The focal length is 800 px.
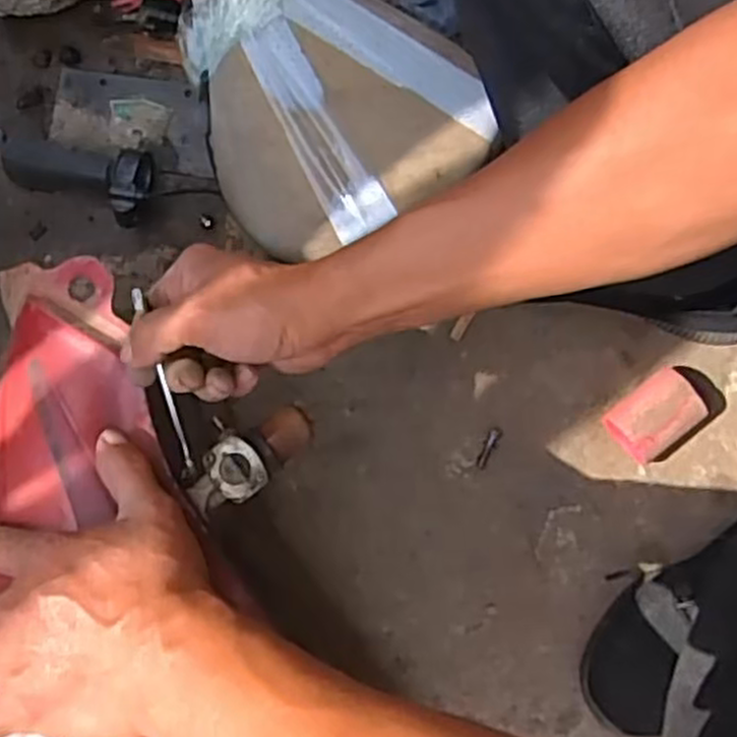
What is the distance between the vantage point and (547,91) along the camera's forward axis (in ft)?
1.576

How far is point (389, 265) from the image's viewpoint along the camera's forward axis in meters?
0.411

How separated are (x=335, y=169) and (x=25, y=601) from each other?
1.105 ft

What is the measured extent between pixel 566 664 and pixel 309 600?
204mm

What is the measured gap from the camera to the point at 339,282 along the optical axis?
16.34 inches

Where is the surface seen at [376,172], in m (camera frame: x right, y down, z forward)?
(0.006, -0.148, 0.568)

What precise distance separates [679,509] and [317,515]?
290mm

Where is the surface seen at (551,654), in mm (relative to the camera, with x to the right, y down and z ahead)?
(140, 210, 669)

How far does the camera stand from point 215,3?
1.891 ft

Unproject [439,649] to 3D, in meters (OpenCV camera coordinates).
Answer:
(0.054, 0.209, 0.675)

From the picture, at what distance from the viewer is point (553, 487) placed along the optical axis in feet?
2.236

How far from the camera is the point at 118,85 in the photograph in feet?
2.249

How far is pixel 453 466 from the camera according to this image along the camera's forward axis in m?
0.682

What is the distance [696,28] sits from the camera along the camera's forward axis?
0.347m

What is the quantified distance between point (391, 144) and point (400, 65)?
0.065 meters

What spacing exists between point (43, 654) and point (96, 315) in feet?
0.627

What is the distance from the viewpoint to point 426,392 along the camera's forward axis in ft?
2.257
